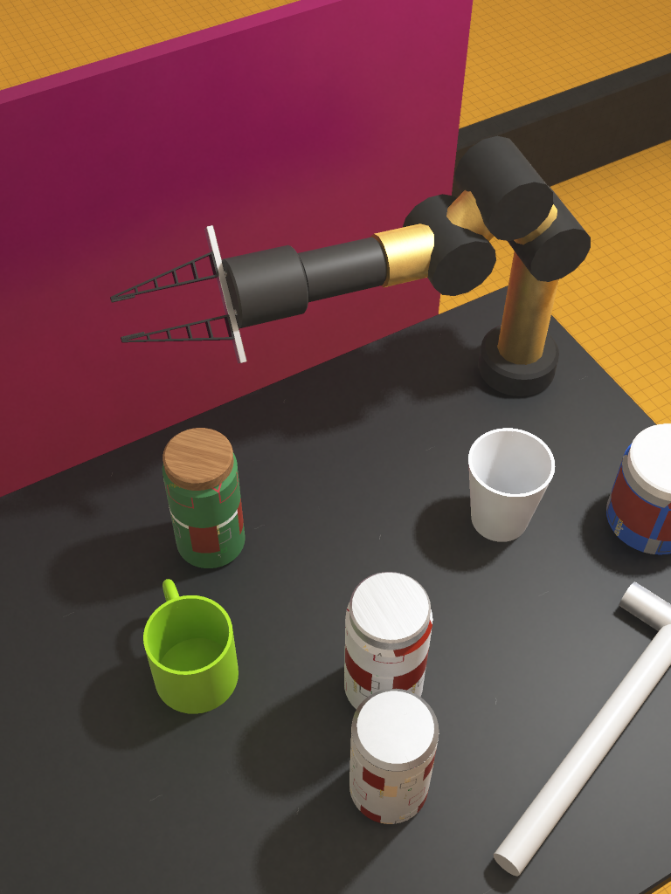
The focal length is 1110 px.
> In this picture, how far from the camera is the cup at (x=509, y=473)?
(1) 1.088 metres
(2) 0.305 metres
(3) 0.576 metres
(1) 1.088 metres
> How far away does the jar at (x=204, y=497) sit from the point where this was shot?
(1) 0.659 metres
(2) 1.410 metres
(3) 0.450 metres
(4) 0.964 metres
(4) 0.964 metres
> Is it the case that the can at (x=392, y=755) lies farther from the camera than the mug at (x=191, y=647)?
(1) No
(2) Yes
(1) No
